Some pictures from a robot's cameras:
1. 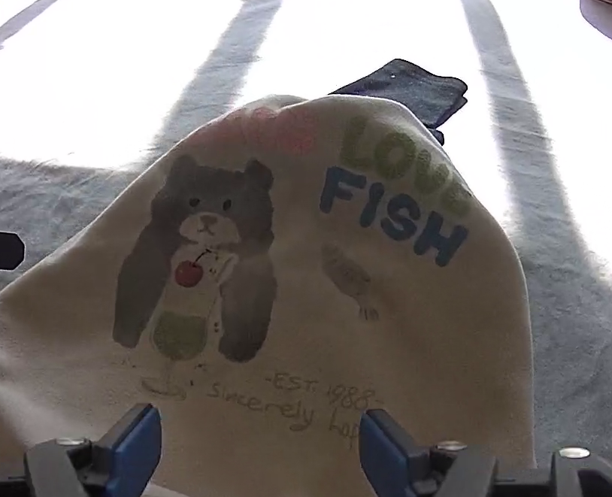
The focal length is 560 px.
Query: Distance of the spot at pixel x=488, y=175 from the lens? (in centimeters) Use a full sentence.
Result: The camera is separated from the spot at pixel x=488, y=175 by 44.0 centimeters.
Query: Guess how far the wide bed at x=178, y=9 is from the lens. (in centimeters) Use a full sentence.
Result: Along the camera's viewing axis, the wide bed at x=178, y=9 is 68.8 centimeters out.
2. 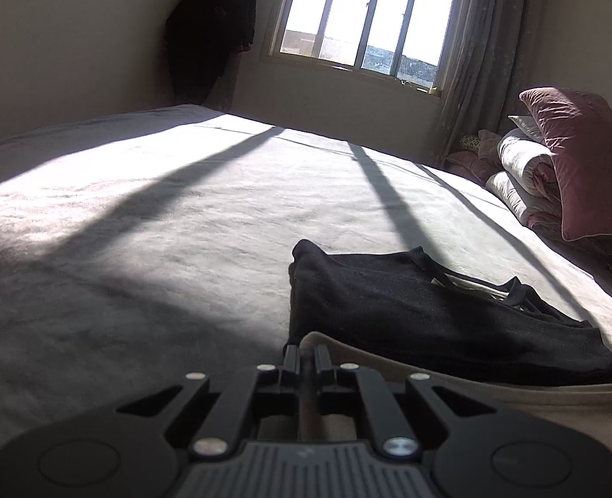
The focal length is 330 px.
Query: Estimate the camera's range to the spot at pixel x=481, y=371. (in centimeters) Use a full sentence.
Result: The spot at pixel x=481, y=371 is at a depth of 19.4 centimeters.
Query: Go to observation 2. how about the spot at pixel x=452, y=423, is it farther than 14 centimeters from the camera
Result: no
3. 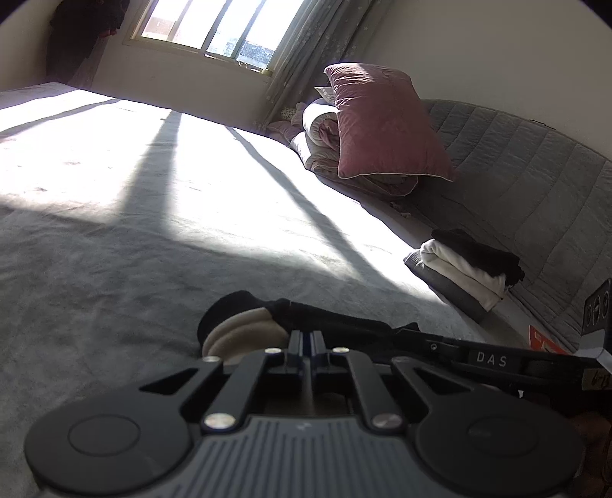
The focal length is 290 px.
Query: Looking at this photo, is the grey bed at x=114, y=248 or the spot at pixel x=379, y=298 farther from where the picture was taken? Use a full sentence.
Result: For the grey bed at x=114, y=248 versus the spot at pixel x=379, y=298, the deeper object is the spot at pixel x=379, y=298.
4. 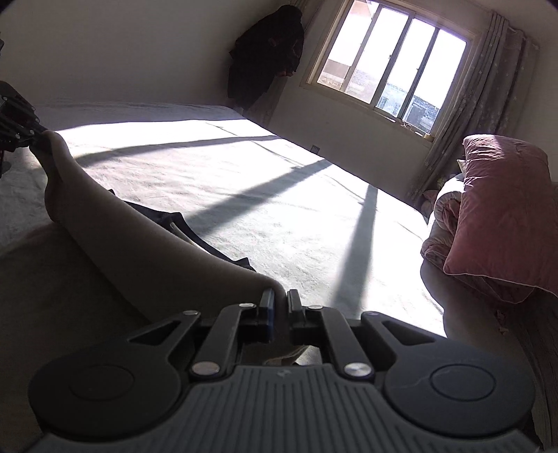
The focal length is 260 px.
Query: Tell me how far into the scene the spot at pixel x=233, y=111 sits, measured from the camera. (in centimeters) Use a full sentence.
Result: In camera coordinates, the spot at pixel x=233, y=111 has a depth of 167.4 centimeters.
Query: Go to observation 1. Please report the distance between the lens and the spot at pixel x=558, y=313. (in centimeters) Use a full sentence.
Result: Seen from the camera, the spot at pixel x=558, y=313 lies at a depth of 33.4 centimeters.
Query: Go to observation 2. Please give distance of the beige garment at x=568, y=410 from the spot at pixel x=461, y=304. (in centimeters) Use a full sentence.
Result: The beige garment at x=568, y=410 and the spot at pixel x=461, y=304 sit about 14.2 centimeters from each other.
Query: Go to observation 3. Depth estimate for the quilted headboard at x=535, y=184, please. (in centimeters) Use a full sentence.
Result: From where the picture was taken, the quilted headboard at x=535, y=184 is about 72.2 centimeters away.
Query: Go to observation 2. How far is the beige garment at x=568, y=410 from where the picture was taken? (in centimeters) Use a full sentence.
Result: From the lens, the beige garment at x=568, y=410 is about 16.5 centimeters away.
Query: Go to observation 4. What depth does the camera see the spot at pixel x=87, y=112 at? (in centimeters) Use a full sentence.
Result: From the lens, the spot at pixel x=87, y=112 is about 72.8 centimeters away.
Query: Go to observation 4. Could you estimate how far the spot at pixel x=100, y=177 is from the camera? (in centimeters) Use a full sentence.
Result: The z-distance from the camera to the spot at pixel x=100, y=177 is 44.2 centimeters.
